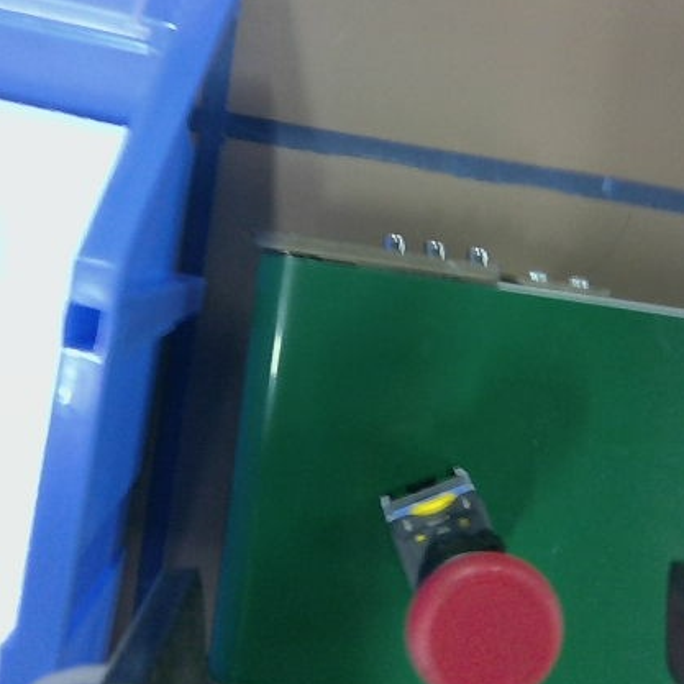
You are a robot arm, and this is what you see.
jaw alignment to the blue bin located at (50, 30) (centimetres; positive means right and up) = (-11.5, 13.7)
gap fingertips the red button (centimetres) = 4.8
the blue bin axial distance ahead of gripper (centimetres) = 9.6
